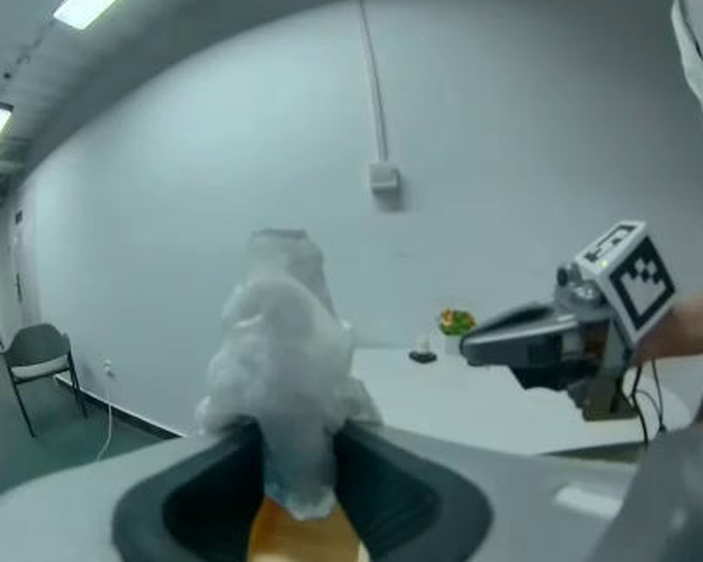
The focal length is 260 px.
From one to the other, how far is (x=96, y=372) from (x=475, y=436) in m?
2.087

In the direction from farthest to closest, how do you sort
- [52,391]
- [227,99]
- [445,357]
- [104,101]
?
[52,391], [104,101], [227,99], [445,357]

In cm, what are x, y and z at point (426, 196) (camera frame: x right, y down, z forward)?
(25.2, -27.7, 85.8)

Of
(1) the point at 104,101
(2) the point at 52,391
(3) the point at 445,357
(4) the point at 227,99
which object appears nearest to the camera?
(3) the point at 445,357

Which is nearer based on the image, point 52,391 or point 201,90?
point 201,90

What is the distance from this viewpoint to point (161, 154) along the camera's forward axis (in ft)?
3.177

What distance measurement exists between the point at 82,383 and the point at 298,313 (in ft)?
7.742

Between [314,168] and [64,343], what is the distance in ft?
6.011

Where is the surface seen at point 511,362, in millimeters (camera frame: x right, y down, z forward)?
(138, 66, 209)

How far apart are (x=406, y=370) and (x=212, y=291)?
2.662 ft

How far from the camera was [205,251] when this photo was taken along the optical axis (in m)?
0.975

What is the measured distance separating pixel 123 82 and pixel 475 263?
6.750ft

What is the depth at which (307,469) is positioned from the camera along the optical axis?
9.1 cm

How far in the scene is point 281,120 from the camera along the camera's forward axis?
891 millimetres

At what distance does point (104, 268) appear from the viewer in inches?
42.38

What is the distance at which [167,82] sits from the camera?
0.935 meters

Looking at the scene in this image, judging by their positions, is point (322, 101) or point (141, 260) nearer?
point (322, 101)

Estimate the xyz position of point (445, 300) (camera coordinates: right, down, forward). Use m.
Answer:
(0.314, 0.061, 0.876)

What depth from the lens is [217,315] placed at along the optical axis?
3.251 feet

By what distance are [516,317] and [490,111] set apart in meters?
0.893

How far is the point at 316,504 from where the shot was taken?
0.319 ft

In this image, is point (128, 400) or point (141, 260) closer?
point (141, 260)

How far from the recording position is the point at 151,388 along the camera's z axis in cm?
108.9
